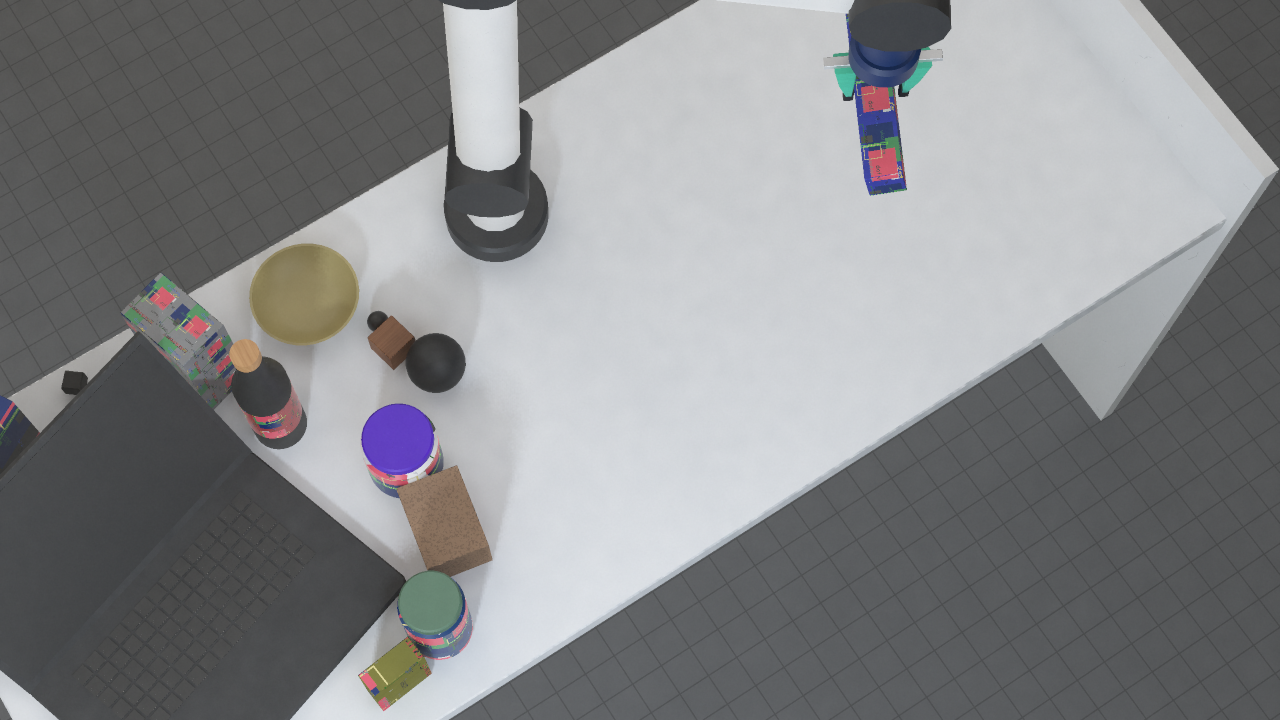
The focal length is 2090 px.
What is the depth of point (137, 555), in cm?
225.3
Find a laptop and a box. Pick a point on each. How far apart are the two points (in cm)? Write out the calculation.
Laptop: at (170, 562), depth ~ 226.7 cm
Box: at (395, 673), depth ~ 215.1 cm
Offset in the image plane ~ 27.8 cm
Depth offset = 226.7 - 215.1 = 11.6 cm
Total distance = sqrt(offset in the image plane**2 + depth offset**2) = sqrt(27.8**2 + 11.6**2) = 30.1 cm
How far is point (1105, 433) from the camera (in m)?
3.093
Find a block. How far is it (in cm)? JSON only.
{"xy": [391, 342], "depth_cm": 232.8}
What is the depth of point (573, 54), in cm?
330.3
